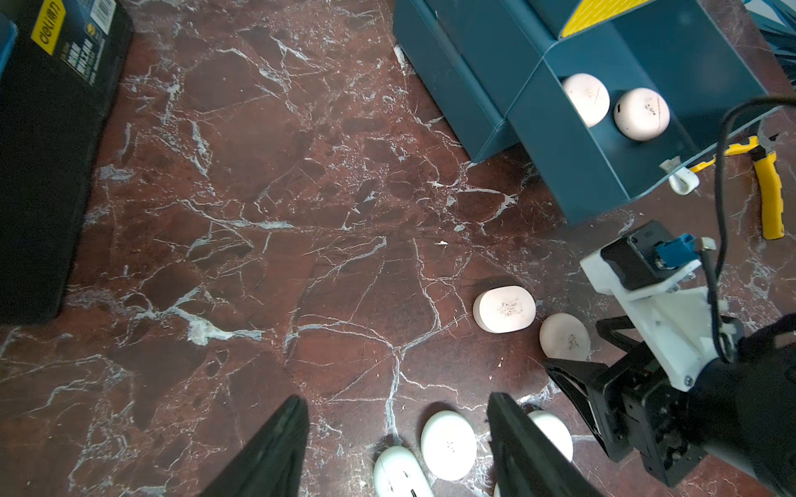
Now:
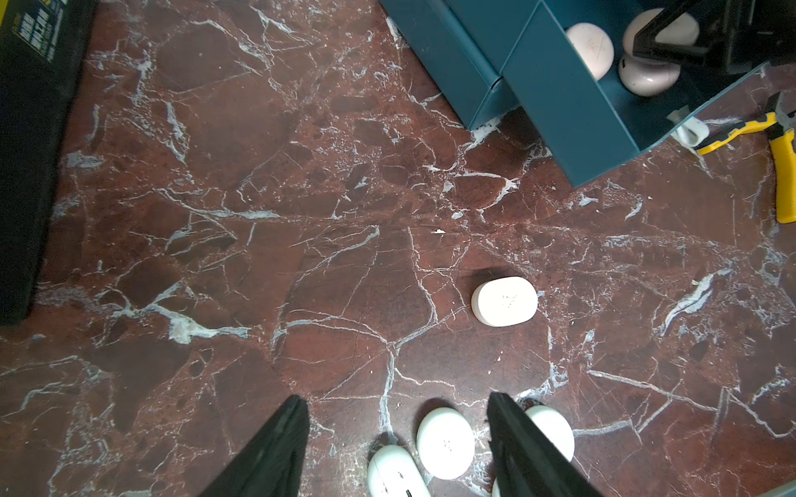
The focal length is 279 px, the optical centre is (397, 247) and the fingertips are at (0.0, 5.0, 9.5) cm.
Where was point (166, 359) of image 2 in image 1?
[184, 359]
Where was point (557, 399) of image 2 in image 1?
[556, 405]
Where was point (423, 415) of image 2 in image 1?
[427, 417]
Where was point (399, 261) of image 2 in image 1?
[404, 270]
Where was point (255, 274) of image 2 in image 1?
[269, 281]
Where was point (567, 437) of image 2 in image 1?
[566, 442]
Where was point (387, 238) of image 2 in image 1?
[393, 248]
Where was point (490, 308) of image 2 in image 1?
[490, 315]
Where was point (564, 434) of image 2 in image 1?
[562, 438]
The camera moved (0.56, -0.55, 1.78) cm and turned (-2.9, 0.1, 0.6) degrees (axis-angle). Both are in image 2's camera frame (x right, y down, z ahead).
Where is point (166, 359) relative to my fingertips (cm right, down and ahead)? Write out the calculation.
Same point in image 1: (184, 359)
Lens distortion: small
With the camera's turn undone = (184, 359) rotated by (2.9, -0.1, -0.6) degrees = (188, 345)
Disparity in x = 188 - 166 = 22 px
Pixels from centre = 188 - 397 = -209 px
Depth = (focal length * move right - pixels from centre * move ahead) / disparity = (279 * 0.56 - (-209) * 1.78) / 22 = (156.24 - (-372.02)) / 22 = 528.26 / 22 = 24.0 cm
Right of the camera ≈ -19.9 cm
Down from the camera ≈ 9.1 cm
From the fingertips = (right, down, depth) - fingertips = (-19.9, 9.1, 24.0) - (0.0, 5.0, 9.5) = (-19.9, 4.1, 14.5) cm
Is that point where the fingertips would close? no
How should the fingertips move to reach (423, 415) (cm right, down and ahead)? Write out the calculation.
Same point in image 1: (427, 417)
Lens distortion: small
With the camera's turn undone = (427, 417) rotated by (2.9, -0.1, -0.6) degrees = (427, 398)
Disparity in y = 398 - 415 = -17 px
Pixels from centre = 398 - 247 = 151 px
Depth = (focal length * move down - pixels from centre * move ahead) / disparity = (279 * (-0.55) - 151 * 1.78) / (-17) = (-153.45 - 268.78) / (-17) = -422.23 / (-17) = 24.8 cm
Right of the camera ≈ 2.3 cm
Down from the camera ≈ 14.0 cm
From the fingertips = (right, down, depth) - fingertips = (2.3, 14.0, 24.8) - (0.0, 5.0, 9.5) = (2.3, 9.0, 15.3) cm
Is that point where the fingertips would close? no
